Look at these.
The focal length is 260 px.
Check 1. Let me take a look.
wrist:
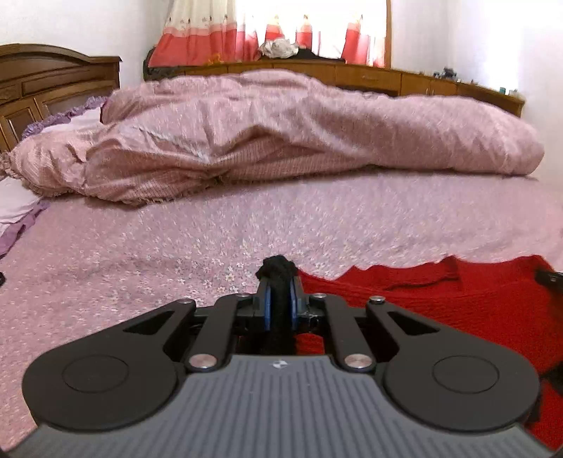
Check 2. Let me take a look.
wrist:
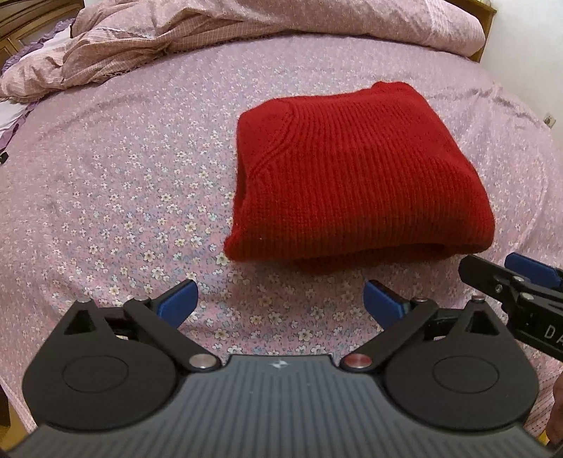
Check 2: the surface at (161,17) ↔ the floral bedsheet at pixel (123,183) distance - 52.8 cm
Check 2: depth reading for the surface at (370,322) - 18.9 cm
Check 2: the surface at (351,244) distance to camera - 16.3 cm
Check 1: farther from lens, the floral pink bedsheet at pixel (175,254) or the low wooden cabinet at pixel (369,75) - the low wooden cabinet
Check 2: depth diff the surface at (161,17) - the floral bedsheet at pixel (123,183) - 19.6 cm
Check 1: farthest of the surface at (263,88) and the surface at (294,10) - the surface at (294,10)
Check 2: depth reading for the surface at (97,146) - 31.6 cm
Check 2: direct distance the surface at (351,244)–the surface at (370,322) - 7.5 cm
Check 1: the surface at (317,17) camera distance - 192.2 cm
